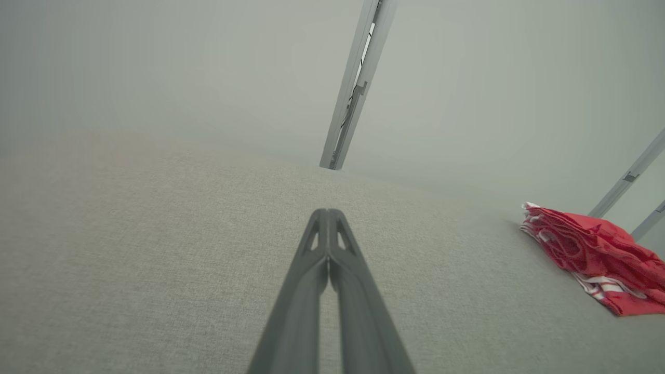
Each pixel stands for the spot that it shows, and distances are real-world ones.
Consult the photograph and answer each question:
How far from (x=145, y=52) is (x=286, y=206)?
1.908 ft

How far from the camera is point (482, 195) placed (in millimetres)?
875

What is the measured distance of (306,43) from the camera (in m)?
0.605

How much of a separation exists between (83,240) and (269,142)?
1.834 feet

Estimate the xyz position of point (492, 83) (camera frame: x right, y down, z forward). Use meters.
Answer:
(0.438, -0.313, 0.679)

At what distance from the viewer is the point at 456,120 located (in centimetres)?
73.2

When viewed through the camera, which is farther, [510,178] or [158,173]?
[510,178]

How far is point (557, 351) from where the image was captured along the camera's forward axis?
0.242 metres

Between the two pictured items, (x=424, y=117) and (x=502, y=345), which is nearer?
(x=502, y=345)

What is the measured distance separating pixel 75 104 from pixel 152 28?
296 mm

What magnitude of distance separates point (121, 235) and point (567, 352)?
0.446 m

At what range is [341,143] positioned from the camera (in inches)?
30.00

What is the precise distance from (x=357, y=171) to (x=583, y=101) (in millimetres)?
692

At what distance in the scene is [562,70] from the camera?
66.4 centimetres

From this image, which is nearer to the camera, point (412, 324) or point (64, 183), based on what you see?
point (412, 324)

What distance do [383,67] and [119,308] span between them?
696 mm

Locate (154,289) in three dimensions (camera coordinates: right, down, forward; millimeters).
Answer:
(-136, 70, 192)

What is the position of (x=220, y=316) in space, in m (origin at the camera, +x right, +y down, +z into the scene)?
(-0.083, 0.089, 0.189)

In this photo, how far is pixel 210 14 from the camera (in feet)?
1.823

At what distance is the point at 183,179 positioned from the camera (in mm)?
318

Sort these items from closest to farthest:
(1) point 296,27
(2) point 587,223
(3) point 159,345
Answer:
(3) point 159,345 → (2) point 587,223 → (1) point 296,27

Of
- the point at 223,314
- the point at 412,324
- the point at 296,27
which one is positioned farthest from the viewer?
the point at 296,27

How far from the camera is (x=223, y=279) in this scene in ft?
0.699
